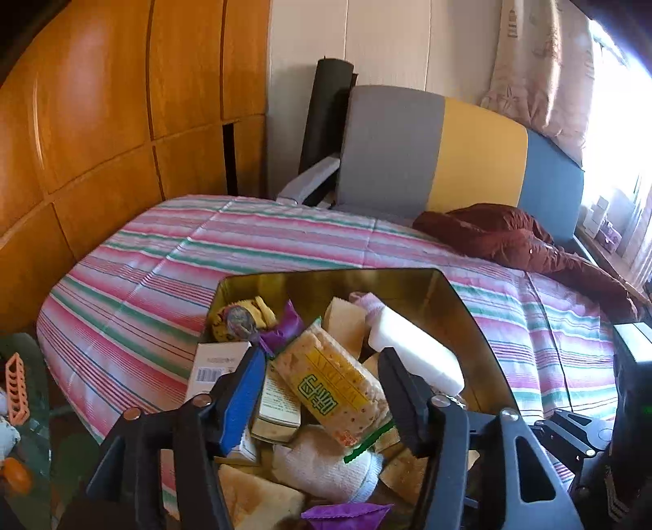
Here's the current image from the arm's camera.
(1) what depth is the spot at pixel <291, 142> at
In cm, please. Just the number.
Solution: 120.2
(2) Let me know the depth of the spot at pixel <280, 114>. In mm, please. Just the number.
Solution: 1111
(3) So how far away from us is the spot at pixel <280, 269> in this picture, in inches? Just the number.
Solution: 14.4
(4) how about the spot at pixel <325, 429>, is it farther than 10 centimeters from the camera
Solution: yes
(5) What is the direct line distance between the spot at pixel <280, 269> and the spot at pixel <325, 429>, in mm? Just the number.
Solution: 253
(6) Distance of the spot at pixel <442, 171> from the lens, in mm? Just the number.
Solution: 797
